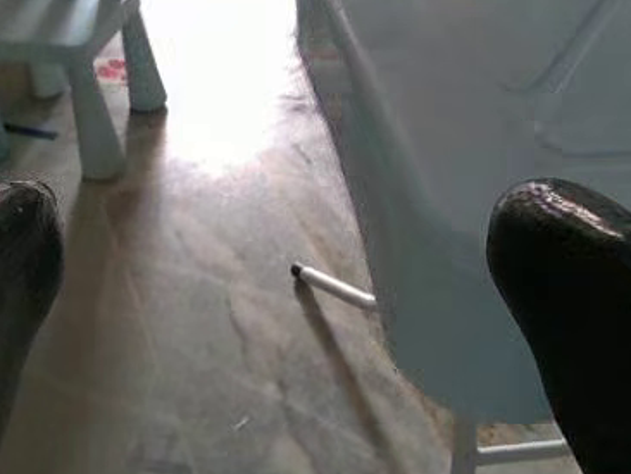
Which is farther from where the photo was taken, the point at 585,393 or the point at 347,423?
the point at 347,423

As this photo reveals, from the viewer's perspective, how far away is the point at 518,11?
219 millimetres

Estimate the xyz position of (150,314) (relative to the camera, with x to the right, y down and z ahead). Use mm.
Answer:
(-252, 119, 1063)

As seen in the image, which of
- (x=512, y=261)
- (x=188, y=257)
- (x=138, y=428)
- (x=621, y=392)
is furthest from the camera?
(x=188, y=257)

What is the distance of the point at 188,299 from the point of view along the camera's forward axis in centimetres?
109.2

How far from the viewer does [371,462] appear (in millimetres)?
935

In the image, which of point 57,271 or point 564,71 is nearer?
point 57,271

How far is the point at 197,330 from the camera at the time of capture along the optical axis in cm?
105.1

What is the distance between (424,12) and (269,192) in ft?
3.513

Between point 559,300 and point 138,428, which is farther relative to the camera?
point 138,428

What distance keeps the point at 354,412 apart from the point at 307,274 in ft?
0.773

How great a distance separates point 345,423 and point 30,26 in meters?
0.840

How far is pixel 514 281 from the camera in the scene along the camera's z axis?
0.331 feet

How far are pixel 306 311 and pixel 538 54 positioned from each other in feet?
3.012

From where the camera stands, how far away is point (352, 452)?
3.091 feet

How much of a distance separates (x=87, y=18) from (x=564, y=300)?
1256mm

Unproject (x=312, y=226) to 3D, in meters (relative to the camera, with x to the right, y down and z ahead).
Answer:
(-0.007, -0.018, 1.227)

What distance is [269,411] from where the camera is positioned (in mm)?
973

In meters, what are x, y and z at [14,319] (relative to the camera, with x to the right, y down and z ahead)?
(-0.036, 0.010, 0.082)

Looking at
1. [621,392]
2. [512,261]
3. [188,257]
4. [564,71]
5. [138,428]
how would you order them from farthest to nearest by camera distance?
1. [188,257]
2. [138,428]
3. [564,71]
4. [512,261]
5. [621,392]

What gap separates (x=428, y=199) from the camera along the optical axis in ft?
0.478

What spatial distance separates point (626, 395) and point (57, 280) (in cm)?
7.5

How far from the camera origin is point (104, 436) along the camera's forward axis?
92.1 cm
